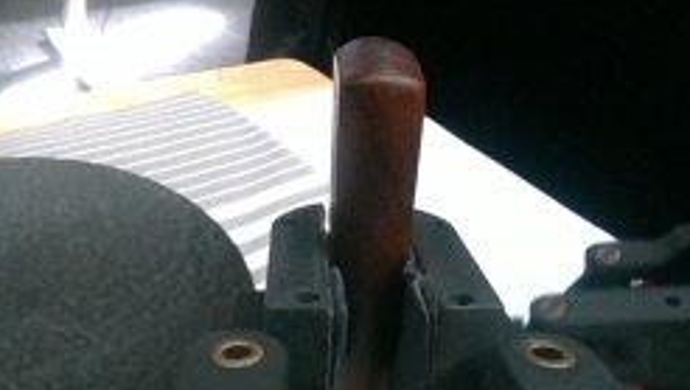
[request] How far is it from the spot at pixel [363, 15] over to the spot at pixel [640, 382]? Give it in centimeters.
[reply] 141.5
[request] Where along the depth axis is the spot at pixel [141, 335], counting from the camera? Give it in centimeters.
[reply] 28.0
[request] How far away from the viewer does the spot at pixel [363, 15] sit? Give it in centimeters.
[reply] 147.7
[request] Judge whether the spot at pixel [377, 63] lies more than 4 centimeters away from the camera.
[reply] yes
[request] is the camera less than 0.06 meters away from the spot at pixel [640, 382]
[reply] no
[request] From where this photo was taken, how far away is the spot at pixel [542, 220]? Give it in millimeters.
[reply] 484
